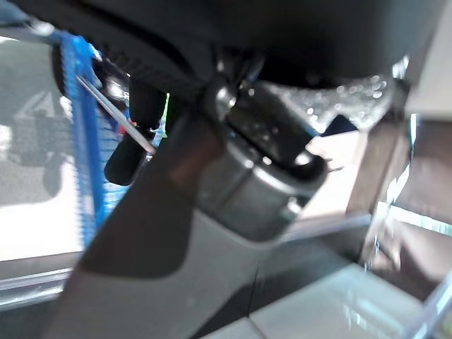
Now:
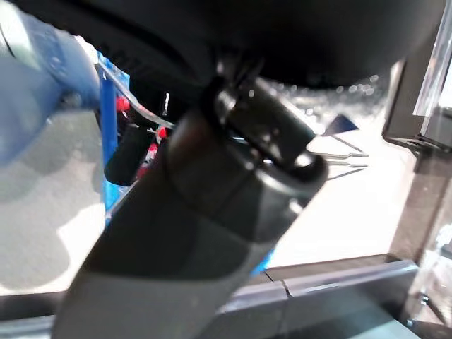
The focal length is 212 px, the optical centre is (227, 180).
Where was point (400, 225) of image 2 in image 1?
[356, 184]
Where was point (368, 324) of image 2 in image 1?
[331, 272]
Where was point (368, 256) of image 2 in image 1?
[329, 213]
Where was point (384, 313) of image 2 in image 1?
[344, 262]
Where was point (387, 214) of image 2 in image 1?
[345, 173]
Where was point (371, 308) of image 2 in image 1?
[333, 256]
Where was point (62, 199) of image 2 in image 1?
[10, 144]
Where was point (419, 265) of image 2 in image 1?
[372, 217]
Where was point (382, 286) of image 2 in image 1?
[342, 236]
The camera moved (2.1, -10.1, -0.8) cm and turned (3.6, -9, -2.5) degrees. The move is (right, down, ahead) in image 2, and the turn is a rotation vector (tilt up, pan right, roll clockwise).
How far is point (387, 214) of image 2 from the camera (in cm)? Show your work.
In image 1: (345, 173)
Lens distortion: small
With the camera's turn undone = (345, 173) rotated by (-3.6, 9, 2.5) degrees = (393, 193)
Parallax in y = 193 - 214 = -21 px
Pixels from centre = 193 - 180 = 13 px
Depth = (focal length · move down - pixels from centre · move ahead) / parallax = (212 · (-10.1) - 13 · (-0.8)) / (-21) = (-2141.2 - (-10.4)) / (-21) = -2130.8 / (-21) = 101.5 cm
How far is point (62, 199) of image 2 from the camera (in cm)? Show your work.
In image 1: (10, 144)
Lens distortion: small
With the camera's turn undone = (10, 144) rotated by (-3.6, 9, 2.5) degrees = (72, 154)
Parallax in y = 154 - 199 = -45 px
Pixels from centre = 154 - 180 = -26 px
Depth = (focal length · move down - pixels from centre · move ahead) / parallax = (212 · (-10.1) - (-26) · (-0.8)) / (-45) = (-2141.2 - 20.8) / (-45) = -2162 / (-45) = 48.0 cm
